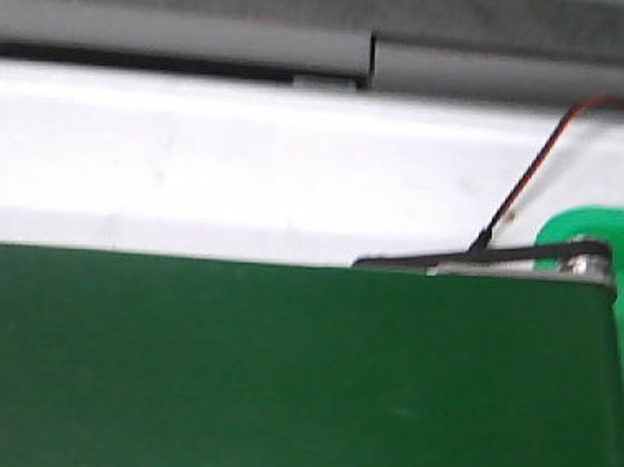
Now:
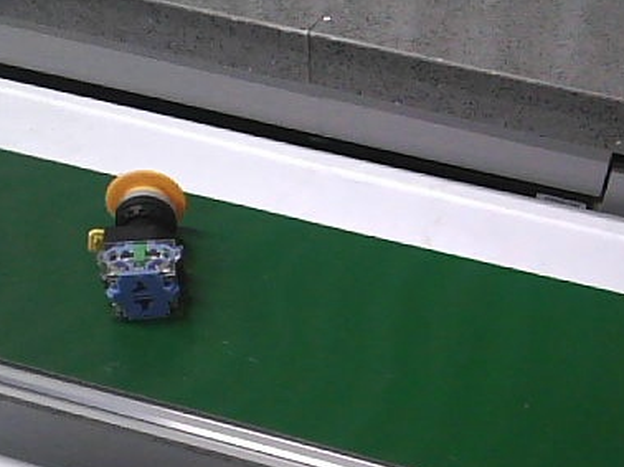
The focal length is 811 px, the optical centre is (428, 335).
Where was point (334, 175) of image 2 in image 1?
[23, 97]
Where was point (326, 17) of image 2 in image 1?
out of view
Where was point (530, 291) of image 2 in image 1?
[275, 290]
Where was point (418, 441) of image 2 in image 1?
out of view
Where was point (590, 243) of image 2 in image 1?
[364, 144]
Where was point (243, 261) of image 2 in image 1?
out of view
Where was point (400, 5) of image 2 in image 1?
out of view
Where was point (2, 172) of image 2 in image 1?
out of view
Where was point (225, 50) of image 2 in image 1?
out of view
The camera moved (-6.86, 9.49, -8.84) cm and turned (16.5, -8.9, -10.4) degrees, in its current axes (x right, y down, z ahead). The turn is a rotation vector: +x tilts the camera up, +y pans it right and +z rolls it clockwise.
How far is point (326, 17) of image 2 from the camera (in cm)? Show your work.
Same point in image 1: out of view, so can't triangulate
Estimated depth ≈ 58.9 cm
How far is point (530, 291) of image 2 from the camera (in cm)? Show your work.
Same point in image 1: (275, 290)
Lens distortion: small
With the camera's turn undone = (275, 290) rotated by (-16.5, 8.9, 10.4) degrees = (390, 509)
Parallax in y = 509 - 291 = 218 px
Pixels from centre = 509 - 335 = 174 px
Depth = (focal length * move down - pixels from centre * move ahead) / parallax = (811 * 9.49 - 174 * (-8.84)) / 218 = (7696.39 - (-1538.16)) / 218 = 9234.55 / 218 = 42.4 cm
